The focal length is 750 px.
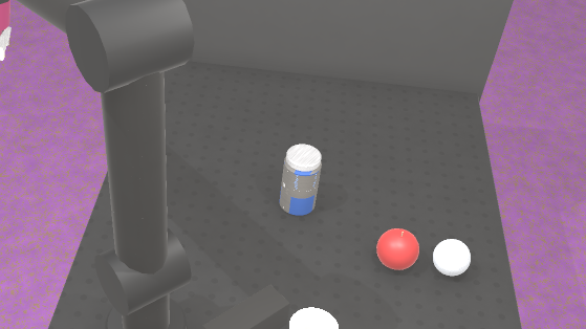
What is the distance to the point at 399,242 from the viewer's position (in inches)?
52.88

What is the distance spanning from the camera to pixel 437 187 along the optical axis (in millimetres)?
1570

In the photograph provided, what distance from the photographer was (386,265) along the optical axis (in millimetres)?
1365

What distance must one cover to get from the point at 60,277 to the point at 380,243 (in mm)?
1195

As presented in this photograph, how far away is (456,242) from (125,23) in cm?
79.0

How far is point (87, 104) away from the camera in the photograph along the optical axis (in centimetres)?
282.0

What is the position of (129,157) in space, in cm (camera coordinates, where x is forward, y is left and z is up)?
(91.8, 20.1, 0.9)

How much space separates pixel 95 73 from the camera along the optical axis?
0.825 meters

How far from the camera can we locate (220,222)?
4.693 feet

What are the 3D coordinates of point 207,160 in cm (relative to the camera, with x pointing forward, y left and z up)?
(156.1, 17.9, 0.8)

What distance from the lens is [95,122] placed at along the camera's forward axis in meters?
2.745

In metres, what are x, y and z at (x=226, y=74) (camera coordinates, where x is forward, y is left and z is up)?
(1.803, 0.158, 0.214)

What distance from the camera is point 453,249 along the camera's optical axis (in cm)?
134.8

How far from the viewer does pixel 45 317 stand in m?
2.069

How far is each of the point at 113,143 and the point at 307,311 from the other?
0.429 m
